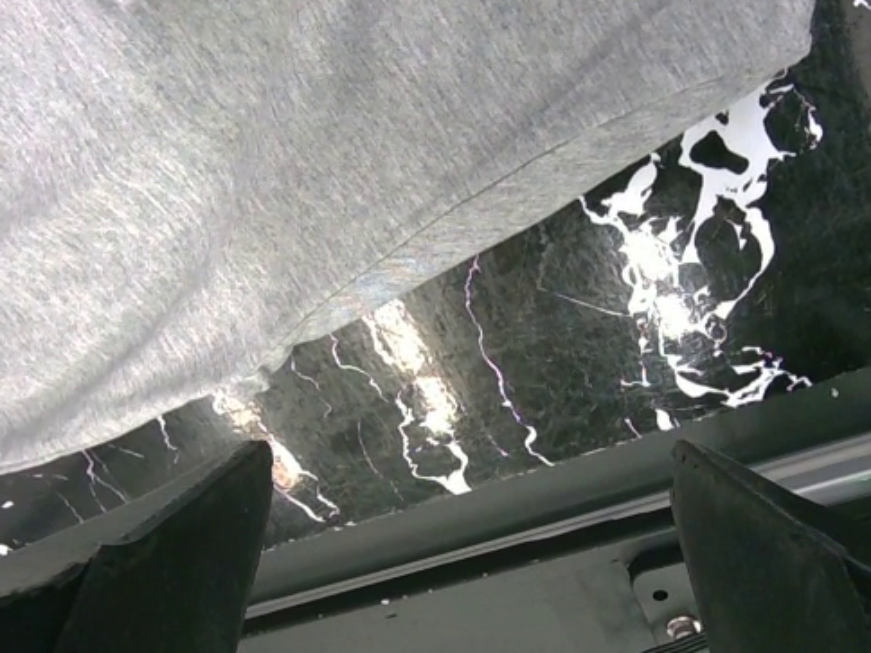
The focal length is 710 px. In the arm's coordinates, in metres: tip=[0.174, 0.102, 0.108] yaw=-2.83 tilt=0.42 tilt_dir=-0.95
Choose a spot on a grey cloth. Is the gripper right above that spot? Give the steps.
Grey cloth: at (189, 146)
Spot straight below the gripper: (510, 290)
Gap right in the image ≈ -0.103 m
Gap up in the image ≈ 0.048 m
Image right, in the arm's axes = (cos(yaw), sin(yaw)) = (cos(-2.83), sin(-2.83)) = (-0.952, -0.307)
Image up, in the arm's axes = (-sin(yaw), cos(yaw)) = (0.307, -0.952)
Move = gap right * image right + gap up * image up = -0.103 * (-0.952, -0.307) + 0.048 * (0.307, -0.952) = (0.113, -0.014) m
Goal = tip + move = (0.174, 0.102) + (0.113, -0.014) = (0.287, 0.088) m
Distance to move = sqrt(0.113^2 + (-0.014)^2) = 0.114 m
Lined up (within 0.02 m)? 0.114 >= 0.02, so no
